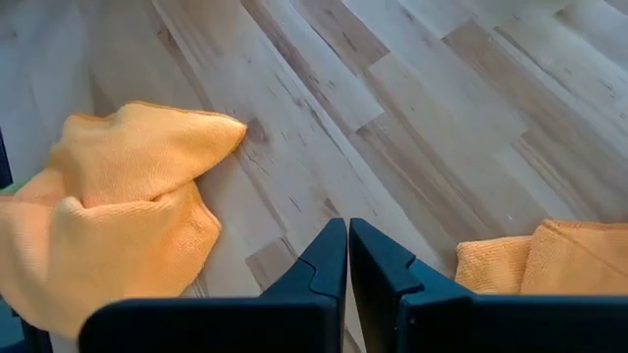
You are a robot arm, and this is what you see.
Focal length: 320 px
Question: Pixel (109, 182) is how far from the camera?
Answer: Approximately 242 millimeters

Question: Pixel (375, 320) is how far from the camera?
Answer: Approximately 75 millimeters

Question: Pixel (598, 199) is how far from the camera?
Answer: Approximately 240 millimeters

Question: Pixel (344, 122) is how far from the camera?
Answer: Approximately 297 millimeters

